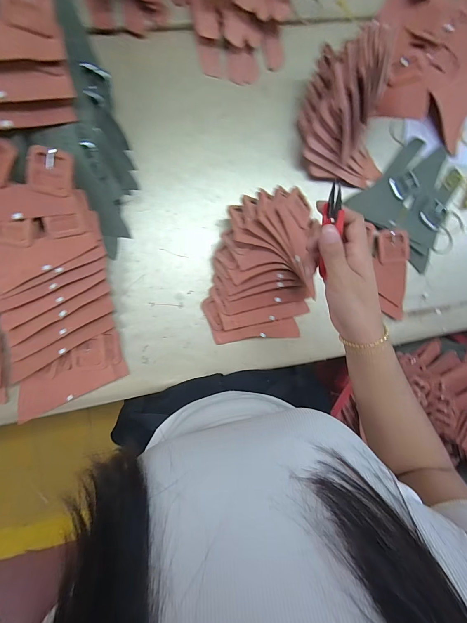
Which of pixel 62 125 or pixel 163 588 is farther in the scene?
pixel 62 125

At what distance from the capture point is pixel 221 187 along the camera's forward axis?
45.6cm

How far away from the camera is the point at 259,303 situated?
432 mm

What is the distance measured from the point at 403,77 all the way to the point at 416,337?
0.385 meters

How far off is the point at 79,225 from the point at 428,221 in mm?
531

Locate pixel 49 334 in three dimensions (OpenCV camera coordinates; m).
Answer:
(-0.246, 0.031, 0.397)

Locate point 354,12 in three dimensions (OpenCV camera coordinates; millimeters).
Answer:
(190, -470, 466)

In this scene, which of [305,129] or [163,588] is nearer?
[163,588]

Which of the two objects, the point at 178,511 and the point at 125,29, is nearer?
the point at 178,511

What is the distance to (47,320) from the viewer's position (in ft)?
1.290

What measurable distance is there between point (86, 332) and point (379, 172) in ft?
1.688

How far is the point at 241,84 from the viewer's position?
455 mm

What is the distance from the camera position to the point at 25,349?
39.0cm

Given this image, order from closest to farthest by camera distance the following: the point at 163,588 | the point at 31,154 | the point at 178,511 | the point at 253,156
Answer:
the point at 163,588 → the point at 178,511 → the point at 31,154 → the point at 253,156

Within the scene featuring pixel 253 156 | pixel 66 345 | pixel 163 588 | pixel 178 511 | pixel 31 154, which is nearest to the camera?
pixel 163 588

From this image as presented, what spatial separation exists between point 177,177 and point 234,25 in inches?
8.76

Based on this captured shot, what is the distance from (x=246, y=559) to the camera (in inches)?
7.06

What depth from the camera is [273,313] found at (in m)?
0.446

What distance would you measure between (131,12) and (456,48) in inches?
19.21

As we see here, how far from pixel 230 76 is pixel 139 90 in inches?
5.49

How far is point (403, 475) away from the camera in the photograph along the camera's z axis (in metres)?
0.328

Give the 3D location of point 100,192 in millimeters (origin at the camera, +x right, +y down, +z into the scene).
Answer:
(-178, -159, 398)

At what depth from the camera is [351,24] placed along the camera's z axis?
0.464 meters
